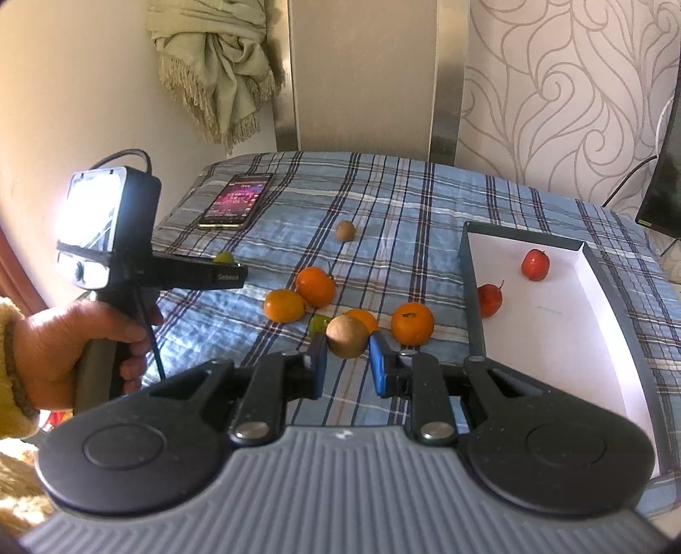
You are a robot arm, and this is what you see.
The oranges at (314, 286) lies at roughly 0.287 m from the camera.
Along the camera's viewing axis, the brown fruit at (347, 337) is 0.132 m out.
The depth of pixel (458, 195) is 0.468 m.
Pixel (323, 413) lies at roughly 0.214 m from the camera.
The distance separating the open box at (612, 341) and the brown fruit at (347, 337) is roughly 0.294 m.
